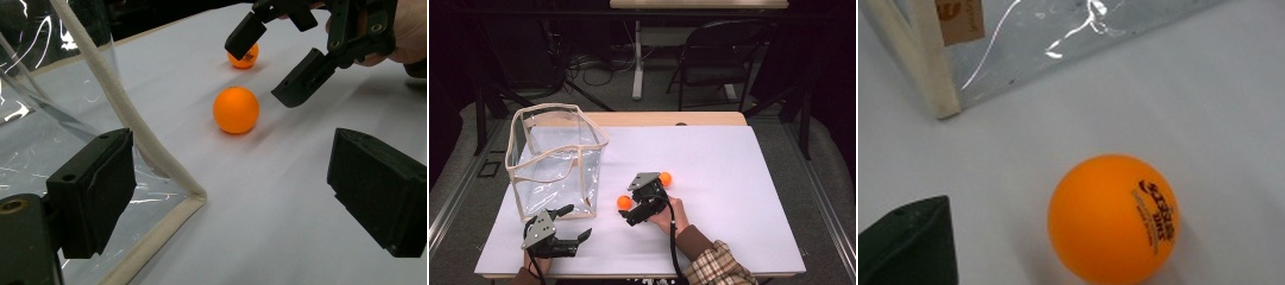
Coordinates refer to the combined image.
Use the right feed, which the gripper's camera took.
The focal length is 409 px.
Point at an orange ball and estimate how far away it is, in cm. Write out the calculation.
Pixel: (1113, 221)
Opposite edges: (1048, 221), (1179, 221)
Size in the image = 1179 − 1048 = 131 px
Actual size ≈ 3.8 cm
Depth = focal length × actual size ÷ size in the image = 409 × 3.8 ÷ 131 = 11.9 cm
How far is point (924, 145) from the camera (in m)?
0.161
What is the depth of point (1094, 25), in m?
0.199
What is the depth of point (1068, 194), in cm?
11.5
